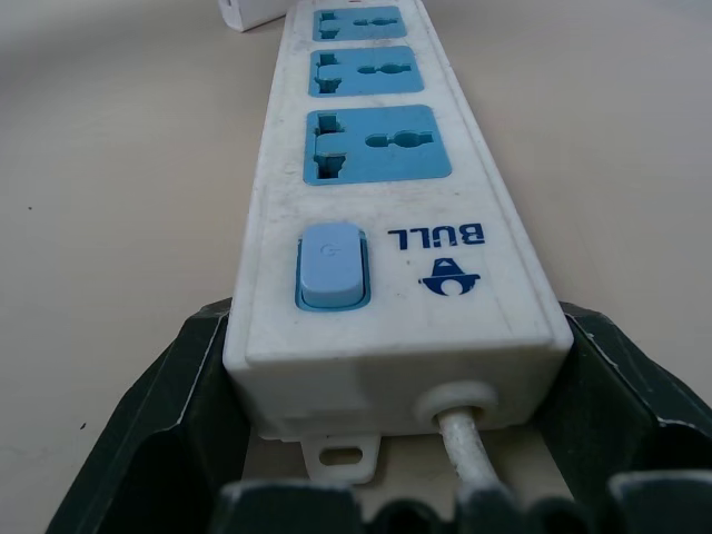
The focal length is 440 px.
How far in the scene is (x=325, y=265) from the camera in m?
0.07

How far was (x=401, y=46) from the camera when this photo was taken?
14.2 centimetres

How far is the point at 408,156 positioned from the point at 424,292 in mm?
40

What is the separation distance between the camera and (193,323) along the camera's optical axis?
76 millimetres

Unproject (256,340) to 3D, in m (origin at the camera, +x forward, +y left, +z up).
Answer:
(0.067, 0.014, -0.011)

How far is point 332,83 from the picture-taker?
12.8 centimetres

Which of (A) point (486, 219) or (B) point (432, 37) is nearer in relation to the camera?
(A) point (486, 219)

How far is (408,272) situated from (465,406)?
0.98 inches

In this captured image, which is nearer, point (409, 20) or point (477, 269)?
point (477, 269)

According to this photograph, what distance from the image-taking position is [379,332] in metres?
0.07

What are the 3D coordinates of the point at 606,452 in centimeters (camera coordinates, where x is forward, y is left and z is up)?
(6.4, -3.8, -2.7)

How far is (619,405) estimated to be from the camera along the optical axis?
0.201 feet

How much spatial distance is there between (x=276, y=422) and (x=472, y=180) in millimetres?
62

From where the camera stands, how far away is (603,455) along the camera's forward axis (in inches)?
2.53

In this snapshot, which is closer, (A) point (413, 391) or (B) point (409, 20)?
(A) point (413, 391)

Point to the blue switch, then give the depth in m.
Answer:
(328, 264), 0.073 m

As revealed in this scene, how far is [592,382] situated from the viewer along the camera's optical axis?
6.6 centimetres
